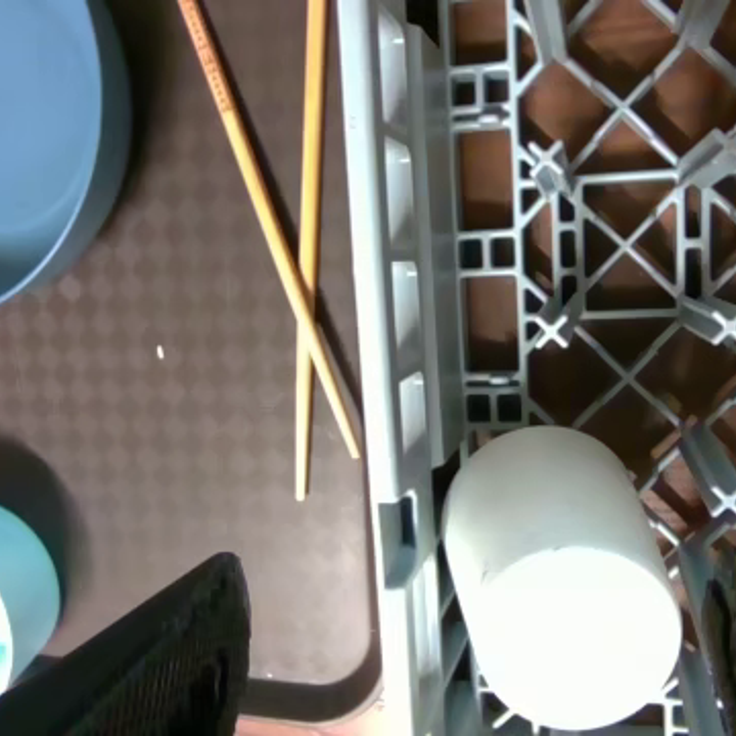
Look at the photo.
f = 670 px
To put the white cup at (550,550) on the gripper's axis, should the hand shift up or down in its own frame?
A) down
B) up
A) down

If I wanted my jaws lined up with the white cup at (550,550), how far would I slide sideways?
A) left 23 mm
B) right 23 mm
B) right 23 mm

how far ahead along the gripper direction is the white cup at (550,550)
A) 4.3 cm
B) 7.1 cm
B) 7.1 cm

